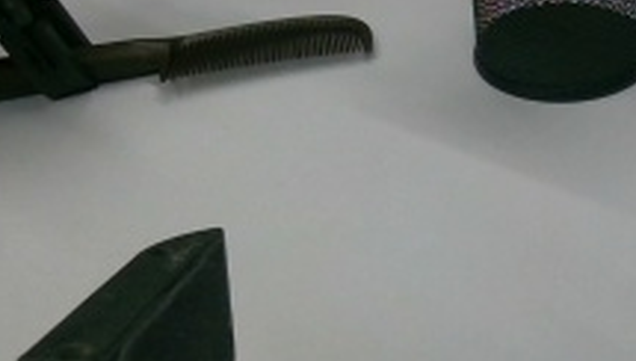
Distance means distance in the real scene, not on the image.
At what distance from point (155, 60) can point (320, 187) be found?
0.141 metres

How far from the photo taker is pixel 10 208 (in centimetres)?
29.0

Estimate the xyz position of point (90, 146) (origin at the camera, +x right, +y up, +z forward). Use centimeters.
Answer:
(-10.2, 1.5, 31.7)

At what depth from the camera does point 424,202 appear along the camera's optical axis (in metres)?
0.237

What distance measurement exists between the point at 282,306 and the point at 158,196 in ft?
0.287

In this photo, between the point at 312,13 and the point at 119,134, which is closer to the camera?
the point at 119,134

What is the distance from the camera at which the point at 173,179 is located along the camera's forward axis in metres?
0.282

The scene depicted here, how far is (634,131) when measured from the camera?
0.793 ft

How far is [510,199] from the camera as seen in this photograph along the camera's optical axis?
228 millimetres

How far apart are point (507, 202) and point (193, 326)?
0.551 ft

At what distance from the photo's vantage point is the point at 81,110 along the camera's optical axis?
345mm

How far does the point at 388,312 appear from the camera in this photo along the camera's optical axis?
20.1 centimetres

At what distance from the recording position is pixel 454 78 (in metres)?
0.299

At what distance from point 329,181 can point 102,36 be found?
218mm

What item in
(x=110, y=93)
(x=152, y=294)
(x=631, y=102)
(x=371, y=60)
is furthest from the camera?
(x=110, y=93)

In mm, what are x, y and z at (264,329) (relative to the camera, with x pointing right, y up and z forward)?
(-16, -48, 207)

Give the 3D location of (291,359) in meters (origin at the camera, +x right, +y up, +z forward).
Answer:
(-0.008, -0.054, 0.196)

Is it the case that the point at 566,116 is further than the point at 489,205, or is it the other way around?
the point at 566,116

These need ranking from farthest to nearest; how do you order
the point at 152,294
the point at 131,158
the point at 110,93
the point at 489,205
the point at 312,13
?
1. the point at 312,13
2. the point at 110,93
3. the point at 131,158
4. the point at 489,205
5. the point at 152,294

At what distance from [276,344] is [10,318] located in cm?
9.9

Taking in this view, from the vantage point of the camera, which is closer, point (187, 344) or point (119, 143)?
point (187, 344)

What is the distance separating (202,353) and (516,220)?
15.9 centimetres

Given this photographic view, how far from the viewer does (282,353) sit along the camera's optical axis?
199mm
